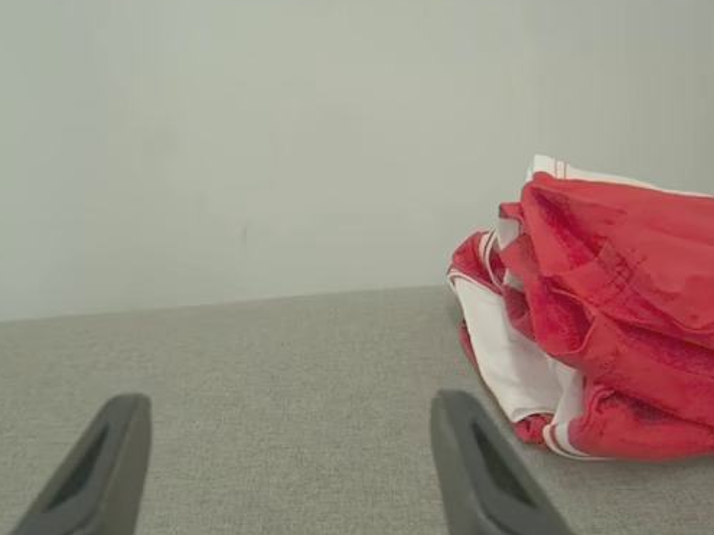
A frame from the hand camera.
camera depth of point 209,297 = 24 inches
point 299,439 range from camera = 12 inches
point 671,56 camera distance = 21 inches
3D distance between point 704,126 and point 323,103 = 11 inches
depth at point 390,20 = 21 inches
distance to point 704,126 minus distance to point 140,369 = 7 inches
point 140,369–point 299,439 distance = 4 inches
